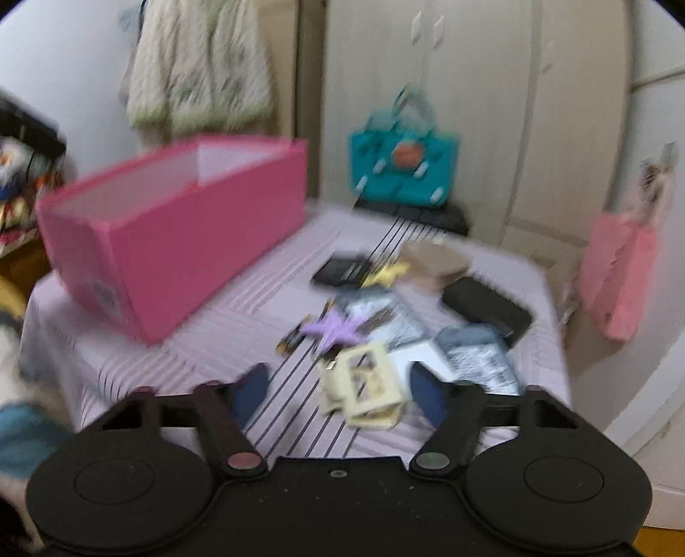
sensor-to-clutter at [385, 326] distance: 27 centimetres
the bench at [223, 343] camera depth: 25 centimetres
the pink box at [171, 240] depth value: 22 centimetres
